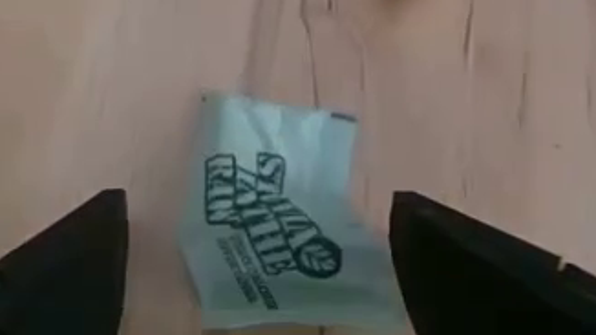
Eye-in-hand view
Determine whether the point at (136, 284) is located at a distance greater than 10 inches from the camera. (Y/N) N
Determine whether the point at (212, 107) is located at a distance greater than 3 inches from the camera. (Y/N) Y
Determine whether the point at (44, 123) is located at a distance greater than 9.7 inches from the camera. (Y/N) N
